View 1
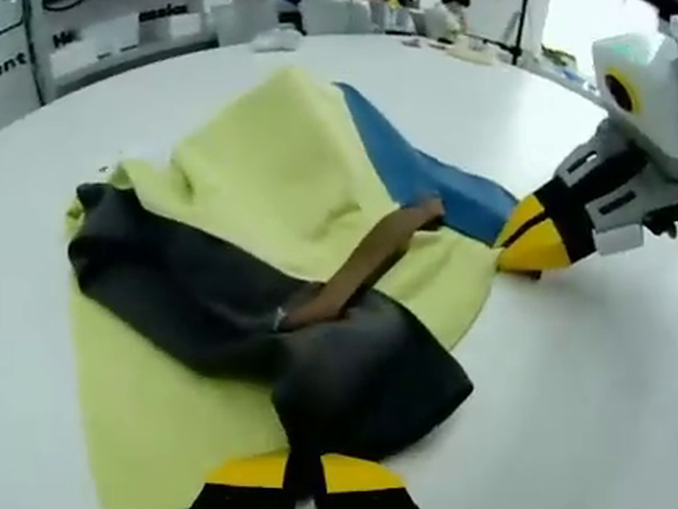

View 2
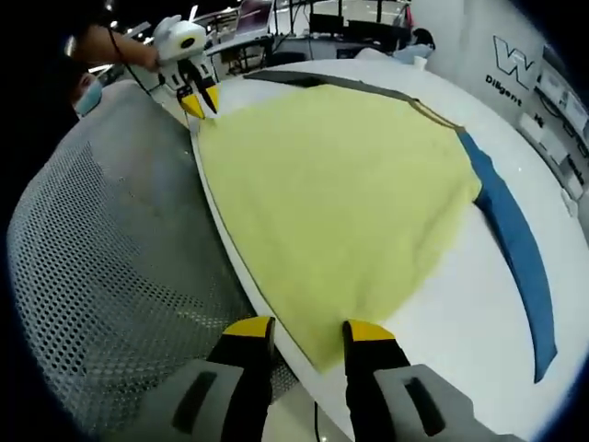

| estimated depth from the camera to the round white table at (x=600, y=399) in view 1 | 5.4 in. |
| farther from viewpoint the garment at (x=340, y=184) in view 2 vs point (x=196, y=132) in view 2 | Point (x=196, y=132) in view 2. |
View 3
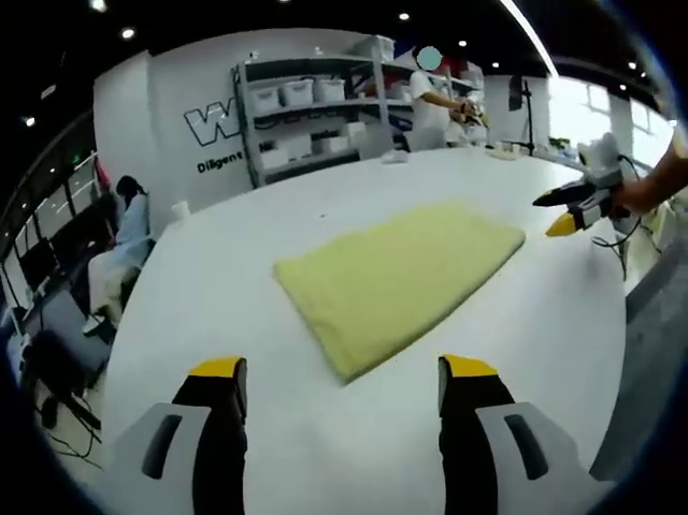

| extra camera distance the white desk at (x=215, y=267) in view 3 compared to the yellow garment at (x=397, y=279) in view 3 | 3.9 in. |
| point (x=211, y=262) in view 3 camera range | 15.3 in. |
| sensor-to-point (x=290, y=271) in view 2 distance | 5.5 in. |
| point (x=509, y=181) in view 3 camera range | 25.1 in. |
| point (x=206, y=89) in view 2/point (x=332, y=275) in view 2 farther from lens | Point (x=206, y=89) in view 2. |
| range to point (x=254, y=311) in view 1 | 5.5 in. |
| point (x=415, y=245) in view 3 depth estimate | 13.1 in. |
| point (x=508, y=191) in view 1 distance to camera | 11.4 in. |
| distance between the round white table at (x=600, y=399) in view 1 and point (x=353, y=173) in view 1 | 7.9 in. |
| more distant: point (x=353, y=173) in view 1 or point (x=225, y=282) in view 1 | Point (x=353, y=173) in view 1. |
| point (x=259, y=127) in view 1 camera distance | 8.5 in. |
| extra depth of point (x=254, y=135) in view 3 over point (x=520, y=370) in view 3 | 60.6 in. |
